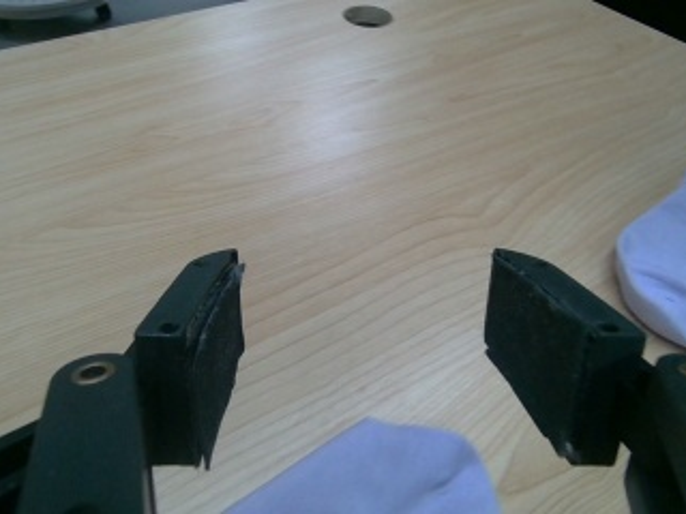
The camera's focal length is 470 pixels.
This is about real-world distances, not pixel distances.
The estimated distance from the point at (363, 148) to the point at (331, 273) is 4.4 inches.
The z-distance from the camera to the point at (363, 418) is 7.7 inches.
Out of the point at (612, 48) and the point at (614, 397), closest to the camera is the point at (614, 397).
The camera sees the point at (331, 273) at a depth of 10.0 inches.
Measured from the camera, the farther of the point at (221, 48) and the point at (363, 148) is the point at (221, 48).
